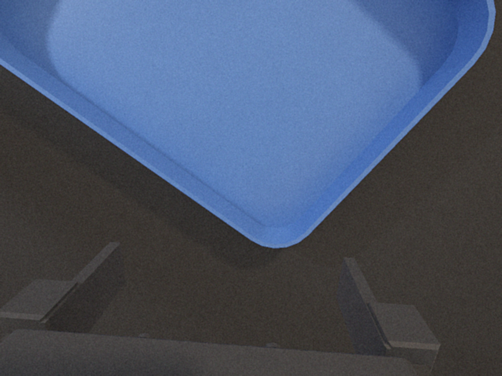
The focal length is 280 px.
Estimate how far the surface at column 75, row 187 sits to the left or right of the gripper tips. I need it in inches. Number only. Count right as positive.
-6.2
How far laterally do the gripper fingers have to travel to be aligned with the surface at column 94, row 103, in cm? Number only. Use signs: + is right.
-12.3
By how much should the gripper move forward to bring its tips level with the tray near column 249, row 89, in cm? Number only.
12.4
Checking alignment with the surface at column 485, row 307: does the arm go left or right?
right
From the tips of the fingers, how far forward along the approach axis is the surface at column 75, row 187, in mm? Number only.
127
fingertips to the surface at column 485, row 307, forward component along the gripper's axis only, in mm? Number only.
125
